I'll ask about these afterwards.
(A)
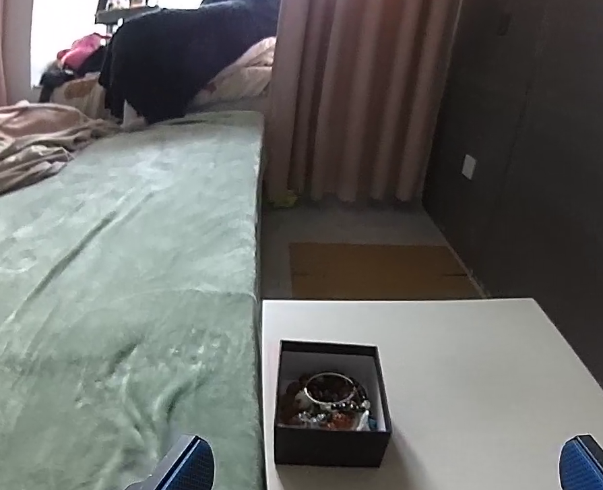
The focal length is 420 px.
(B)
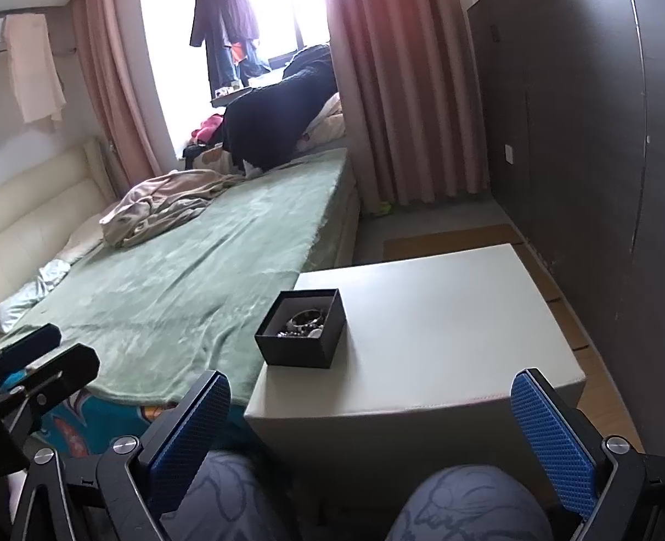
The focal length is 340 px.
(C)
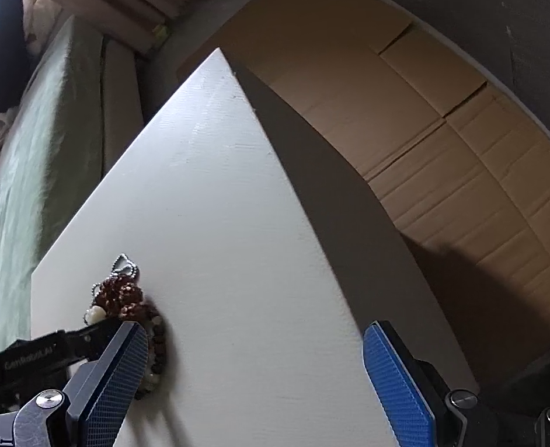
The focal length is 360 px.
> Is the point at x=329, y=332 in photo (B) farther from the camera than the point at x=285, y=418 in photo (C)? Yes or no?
Yes.
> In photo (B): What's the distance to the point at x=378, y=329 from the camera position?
50.7cm.
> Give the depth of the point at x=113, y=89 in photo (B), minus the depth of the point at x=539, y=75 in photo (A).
67.8cm.
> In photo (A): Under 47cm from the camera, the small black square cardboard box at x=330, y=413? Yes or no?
Yes.
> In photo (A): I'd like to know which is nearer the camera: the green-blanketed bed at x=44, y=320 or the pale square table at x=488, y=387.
The pale square table.
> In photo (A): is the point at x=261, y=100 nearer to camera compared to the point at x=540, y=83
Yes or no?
No.
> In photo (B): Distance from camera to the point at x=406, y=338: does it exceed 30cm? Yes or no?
Yes.
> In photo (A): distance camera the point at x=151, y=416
39.1cm.
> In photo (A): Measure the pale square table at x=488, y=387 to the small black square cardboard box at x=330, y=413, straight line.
21.2cm.
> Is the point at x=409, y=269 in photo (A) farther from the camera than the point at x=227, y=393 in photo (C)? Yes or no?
Yes.
